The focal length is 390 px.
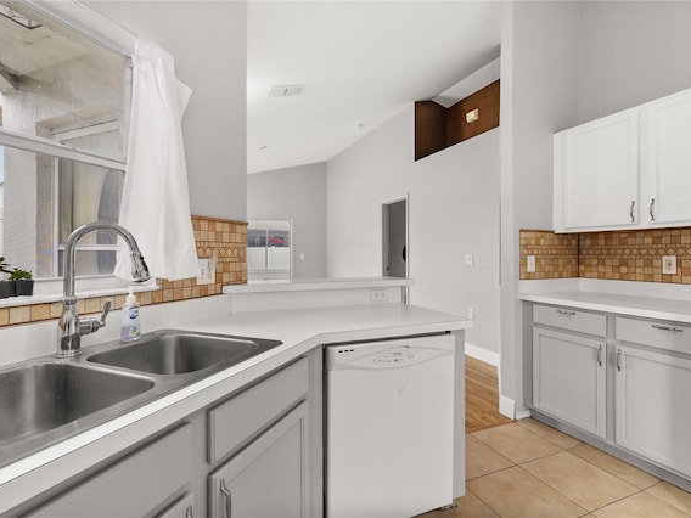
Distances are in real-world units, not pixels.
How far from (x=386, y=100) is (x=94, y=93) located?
4.09 metres

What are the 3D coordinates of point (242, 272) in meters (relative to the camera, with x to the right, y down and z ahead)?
(-0.54, 0.07, 2.04)

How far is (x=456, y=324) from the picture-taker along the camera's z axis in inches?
65.8

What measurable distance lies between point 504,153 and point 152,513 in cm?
281

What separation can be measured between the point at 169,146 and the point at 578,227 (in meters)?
2.59

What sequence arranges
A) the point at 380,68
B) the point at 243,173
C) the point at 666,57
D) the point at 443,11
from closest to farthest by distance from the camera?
the point at 243,173, the point at 666,57, the point at 443,11, the point at 380,68

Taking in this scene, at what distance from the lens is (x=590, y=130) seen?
8.48 ft

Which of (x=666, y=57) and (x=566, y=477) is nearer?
(x=566, y=477)

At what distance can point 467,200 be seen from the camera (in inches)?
171

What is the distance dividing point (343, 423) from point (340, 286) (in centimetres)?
78

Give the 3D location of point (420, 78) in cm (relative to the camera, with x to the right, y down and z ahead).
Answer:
(84, -203, 437)

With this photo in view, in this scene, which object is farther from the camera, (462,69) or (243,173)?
(462,69)

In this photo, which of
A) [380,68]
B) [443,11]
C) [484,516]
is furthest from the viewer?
[380,68]

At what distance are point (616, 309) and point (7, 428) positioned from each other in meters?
2.59

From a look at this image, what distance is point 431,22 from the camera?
10.4 ft

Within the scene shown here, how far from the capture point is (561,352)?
2.46 m

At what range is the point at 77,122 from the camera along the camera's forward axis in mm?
1442

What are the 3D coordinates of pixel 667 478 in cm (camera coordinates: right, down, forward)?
(163, 111, 197)

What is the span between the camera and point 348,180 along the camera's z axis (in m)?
7.82

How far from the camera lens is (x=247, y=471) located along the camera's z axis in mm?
1061

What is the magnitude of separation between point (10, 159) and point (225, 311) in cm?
99

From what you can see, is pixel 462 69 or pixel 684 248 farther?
pixel 462 69

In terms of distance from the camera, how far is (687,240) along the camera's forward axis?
7.78 ft
